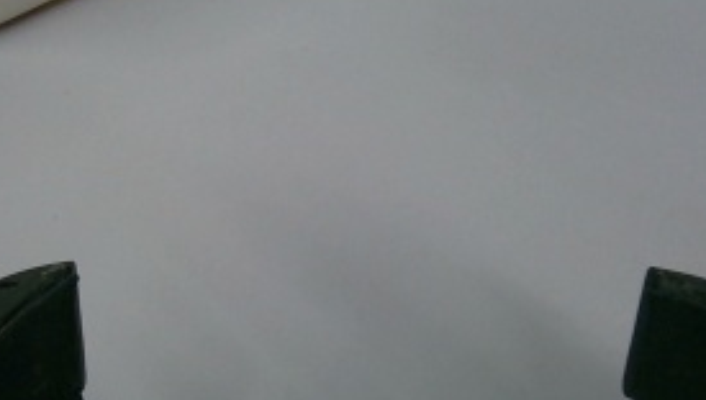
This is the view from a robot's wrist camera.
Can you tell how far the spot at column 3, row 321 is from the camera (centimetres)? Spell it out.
six centimetres
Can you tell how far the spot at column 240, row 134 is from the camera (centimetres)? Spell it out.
twenty-one centimetres
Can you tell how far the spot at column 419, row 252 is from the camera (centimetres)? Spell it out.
seventeen centimetres
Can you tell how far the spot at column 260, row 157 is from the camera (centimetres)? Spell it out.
twenty centimetres
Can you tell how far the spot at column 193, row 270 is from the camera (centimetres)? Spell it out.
seventeen centimetres
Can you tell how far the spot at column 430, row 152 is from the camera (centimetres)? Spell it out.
twenty centimetres
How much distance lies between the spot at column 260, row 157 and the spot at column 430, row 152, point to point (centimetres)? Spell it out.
six centimetres
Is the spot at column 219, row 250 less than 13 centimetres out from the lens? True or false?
false
